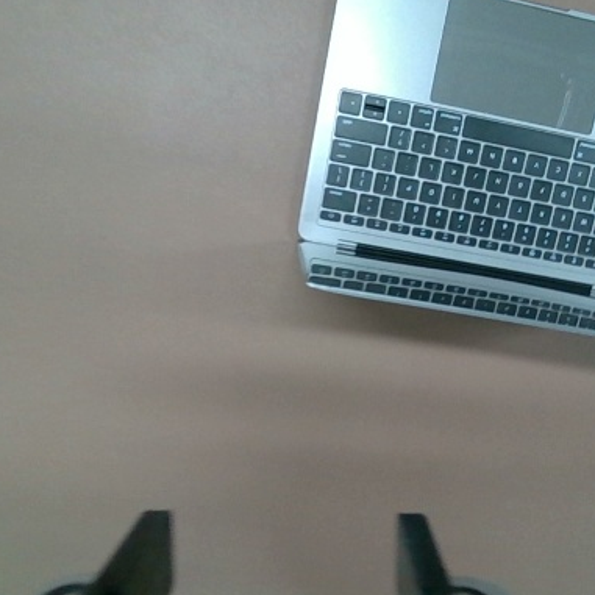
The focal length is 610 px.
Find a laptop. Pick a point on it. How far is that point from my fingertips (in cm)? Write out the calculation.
Where the fingertips would meet: at (284, 541), depth ≈ 16.4 cm
Laptop: at (502, 135), depth ≈ 47.7 cm
Ahead = object depth − fingertip depth = 47.7 − 16.4 = 31.3 cm
Right of the fingertips ≈ 15.3 cm
Down from the fingertips ≈ -20.3 cm
Straight-line distance = √(ahead² + right² + down²) = √(31.3² + 15.3² + (-20.3)²) = 40.3 cm
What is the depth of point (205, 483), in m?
0.520
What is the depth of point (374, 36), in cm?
45.7
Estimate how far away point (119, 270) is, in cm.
48.1
